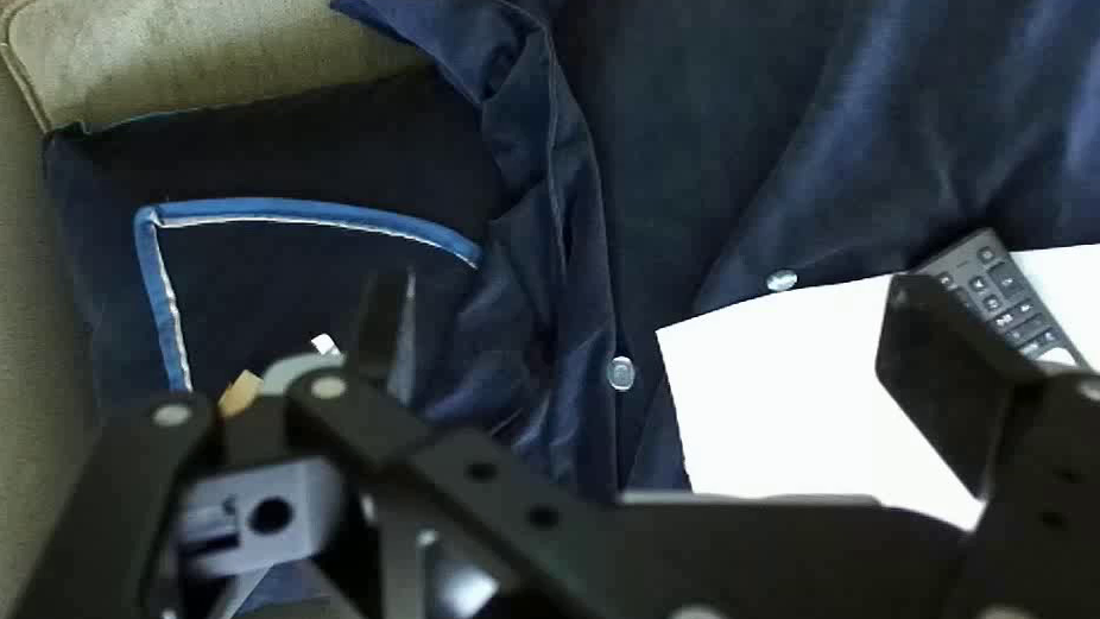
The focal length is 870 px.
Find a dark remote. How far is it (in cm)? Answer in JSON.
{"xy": [1003, 290], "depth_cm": 50.7}
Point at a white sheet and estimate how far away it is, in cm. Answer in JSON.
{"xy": [807, 385], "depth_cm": 54.4}
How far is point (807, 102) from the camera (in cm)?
54.5
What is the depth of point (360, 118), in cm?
67.0
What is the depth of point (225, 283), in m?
0.633
